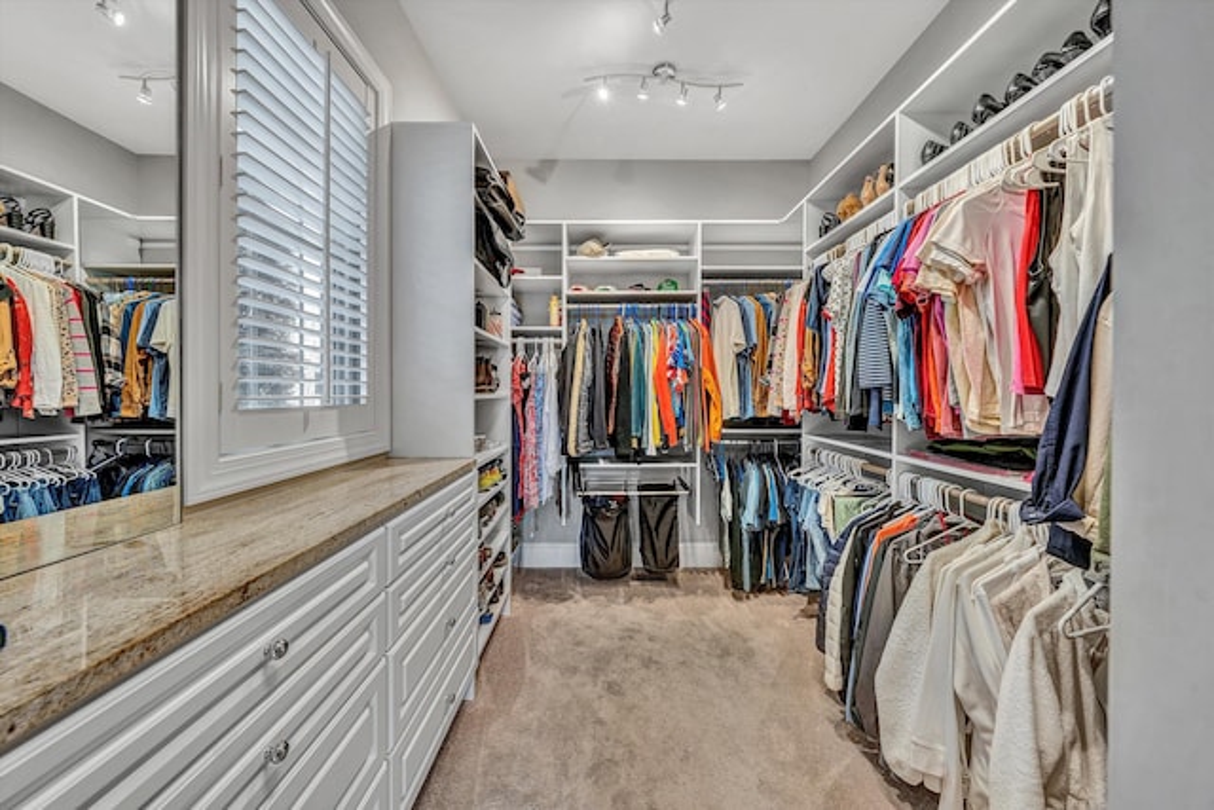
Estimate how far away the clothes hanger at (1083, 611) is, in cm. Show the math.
Opposite edges: (1094, 582), (1094, 634)
Physical size ≈ 11.0 cm
Apparent size = 634 − 582 = 52 px
Focal length ≈ 510 px
Distance from the camera = focal length × physical size / apparent size = 510 × 11.0 / 52 = 107.9 cm
